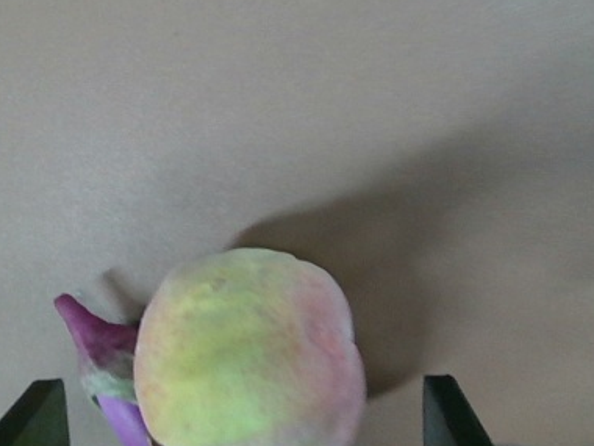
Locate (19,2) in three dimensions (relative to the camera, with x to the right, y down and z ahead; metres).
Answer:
(-0.109, -0.086, 0.227)

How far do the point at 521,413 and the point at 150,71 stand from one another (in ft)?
0.60

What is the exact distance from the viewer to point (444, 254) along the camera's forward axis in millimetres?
212

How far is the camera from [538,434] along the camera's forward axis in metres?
0.22

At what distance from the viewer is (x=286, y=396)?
0.17 metres

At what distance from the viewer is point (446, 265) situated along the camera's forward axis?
0.21 m

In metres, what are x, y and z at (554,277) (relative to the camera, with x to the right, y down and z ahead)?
(0.086, 0.018, 0.206)

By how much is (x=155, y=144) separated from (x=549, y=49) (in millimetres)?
142

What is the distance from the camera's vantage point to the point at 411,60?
0.20 metres

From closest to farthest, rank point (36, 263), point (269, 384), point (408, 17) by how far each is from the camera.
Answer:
1. point (269, 384)
2. point (408, 17)
3. point (36, 263)

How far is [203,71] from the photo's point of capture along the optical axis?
21.7cm

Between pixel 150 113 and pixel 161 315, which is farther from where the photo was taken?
pixel 150 113

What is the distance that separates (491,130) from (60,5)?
0.17 m

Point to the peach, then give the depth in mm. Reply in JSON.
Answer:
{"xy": [249, 373], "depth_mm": 171}

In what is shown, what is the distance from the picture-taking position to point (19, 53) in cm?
23.2

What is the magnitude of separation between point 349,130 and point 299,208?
0.111 ft

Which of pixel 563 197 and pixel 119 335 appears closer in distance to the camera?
pixel 563 197

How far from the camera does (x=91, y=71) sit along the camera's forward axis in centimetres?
22.7

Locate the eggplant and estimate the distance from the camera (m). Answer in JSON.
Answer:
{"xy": [119, 395], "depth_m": 0.218}
